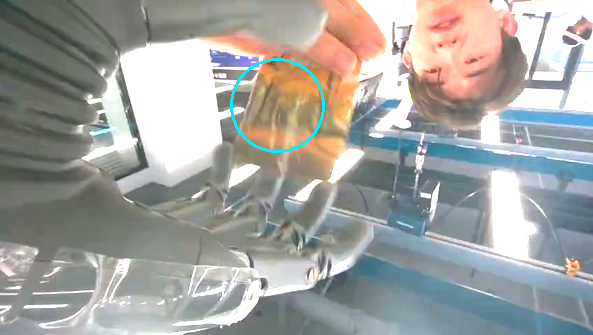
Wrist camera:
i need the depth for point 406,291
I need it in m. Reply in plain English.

It's 2.09m away.

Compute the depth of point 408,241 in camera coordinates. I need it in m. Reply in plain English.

That's 2.18m.

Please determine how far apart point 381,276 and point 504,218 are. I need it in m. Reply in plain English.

1.04m or so.

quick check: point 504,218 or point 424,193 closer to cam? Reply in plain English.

Point 424,193, by the look of it.

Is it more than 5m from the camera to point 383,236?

no

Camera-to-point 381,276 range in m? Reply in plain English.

Maybe 2.18m.

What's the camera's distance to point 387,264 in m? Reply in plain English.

2.13m, roughly.

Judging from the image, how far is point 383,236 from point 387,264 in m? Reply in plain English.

Straight line: 0.23m.

